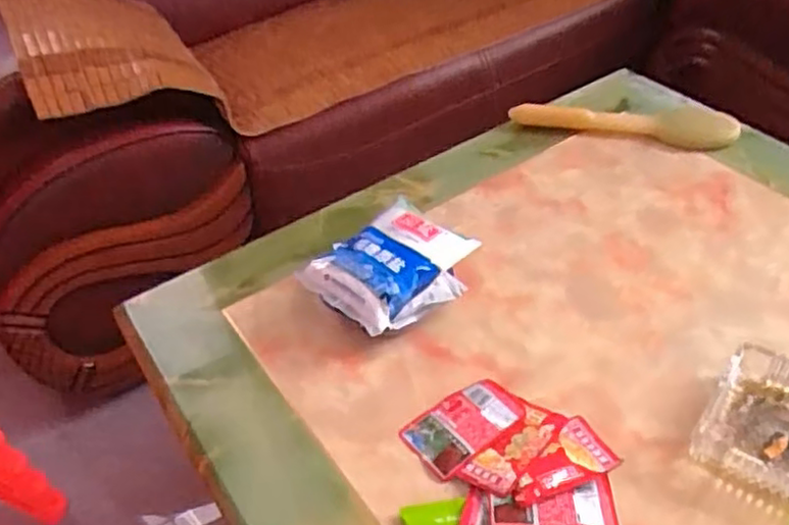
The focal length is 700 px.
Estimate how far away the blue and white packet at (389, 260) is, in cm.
72.4
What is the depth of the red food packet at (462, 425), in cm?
62.8
